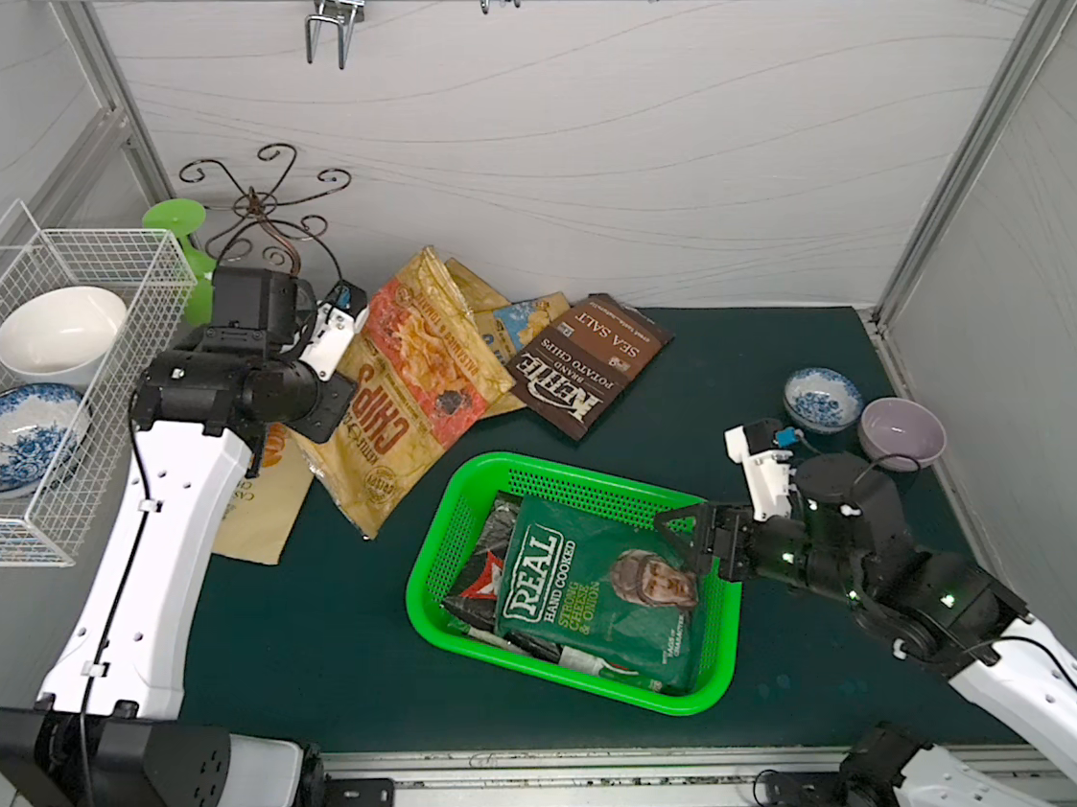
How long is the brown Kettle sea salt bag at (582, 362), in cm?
27.9
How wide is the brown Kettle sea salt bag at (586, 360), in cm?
17.5
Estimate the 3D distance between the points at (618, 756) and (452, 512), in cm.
34.7
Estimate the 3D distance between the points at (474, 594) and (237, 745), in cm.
37.9
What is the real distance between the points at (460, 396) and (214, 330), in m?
0.40
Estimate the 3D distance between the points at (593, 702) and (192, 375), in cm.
53.1
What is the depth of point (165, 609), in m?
0.42
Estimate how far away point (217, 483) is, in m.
0.47
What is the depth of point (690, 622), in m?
0.85
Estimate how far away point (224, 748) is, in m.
0.46
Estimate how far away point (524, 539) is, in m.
0.91
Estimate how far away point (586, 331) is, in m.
1.19
